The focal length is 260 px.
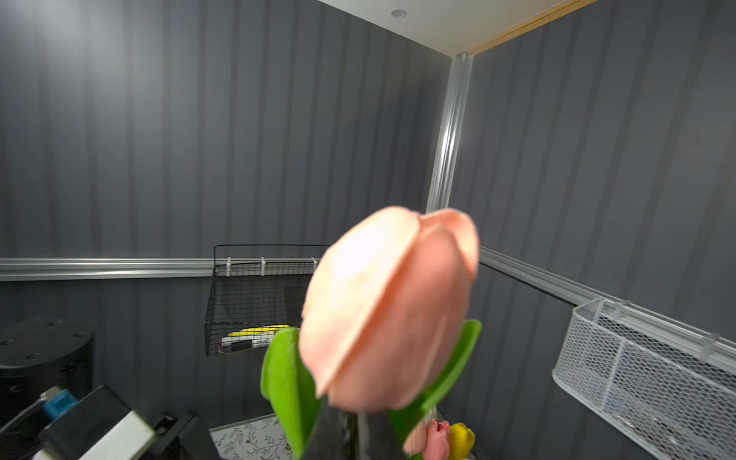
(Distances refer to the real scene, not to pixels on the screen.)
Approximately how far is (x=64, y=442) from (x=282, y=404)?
145 mm

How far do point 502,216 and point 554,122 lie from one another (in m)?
0.194

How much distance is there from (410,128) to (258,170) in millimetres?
405

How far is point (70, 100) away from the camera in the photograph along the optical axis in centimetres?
43.7

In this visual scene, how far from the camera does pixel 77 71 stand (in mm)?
432

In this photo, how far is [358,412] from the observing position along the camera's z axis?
6.7cm

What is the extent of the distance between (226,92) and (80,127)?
248 mm

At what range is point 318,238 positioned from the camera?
658 millimetres

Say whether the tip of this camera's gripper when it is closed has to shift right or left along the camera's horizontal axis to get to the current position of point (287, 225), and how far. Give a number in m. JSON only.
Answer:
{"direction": "left", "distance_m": 0.167}

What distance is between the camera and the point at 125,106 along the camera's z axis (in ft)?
1.526

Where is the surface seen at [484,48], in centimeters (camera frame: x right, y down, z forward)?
(31.7, -41.0, 63.8)

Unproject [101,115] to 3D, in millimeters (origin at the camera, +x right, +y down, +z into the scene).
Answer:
(-453, -182, 456)

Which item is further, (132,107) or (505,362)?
(505,362)

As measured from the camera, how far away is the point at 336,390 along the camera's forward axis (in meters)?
0.065

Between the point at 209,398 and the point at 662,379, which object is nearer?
the point at 662,379

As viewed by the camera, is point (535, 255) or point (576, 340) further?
point (535, 255)

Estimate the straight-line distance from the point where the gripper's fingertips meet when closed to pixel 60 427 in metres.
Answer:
0.166

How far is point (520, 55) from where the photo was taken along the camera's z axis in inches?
22.00

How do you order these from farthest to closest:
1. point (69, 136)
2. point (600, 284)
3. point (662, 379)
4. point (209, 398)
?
point (209, 398) → point (69, 136) → point (600, 284) → point (662, 379)

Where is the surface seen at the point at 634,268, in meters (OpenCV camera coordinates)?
(0.413, 0.060, 0.382)

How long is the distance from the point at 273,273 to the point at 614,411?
609 mm

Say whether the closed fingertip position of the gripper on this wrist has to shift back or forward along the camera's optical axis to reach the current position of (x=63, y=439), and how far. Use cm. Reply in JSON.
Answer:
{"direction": "forward", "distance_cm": 3.7}

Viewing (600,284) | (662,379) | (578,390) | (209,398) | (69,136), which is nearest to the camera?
(662,379)

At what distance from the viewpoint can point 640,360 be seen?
31.8cm

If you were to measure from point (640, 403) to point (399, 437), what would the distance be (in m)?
0.424

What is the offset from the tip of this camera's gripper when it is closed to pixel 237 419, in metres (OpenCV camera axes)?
(-0.312, 0.423, 0.579)

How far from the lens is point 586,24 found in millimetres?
458
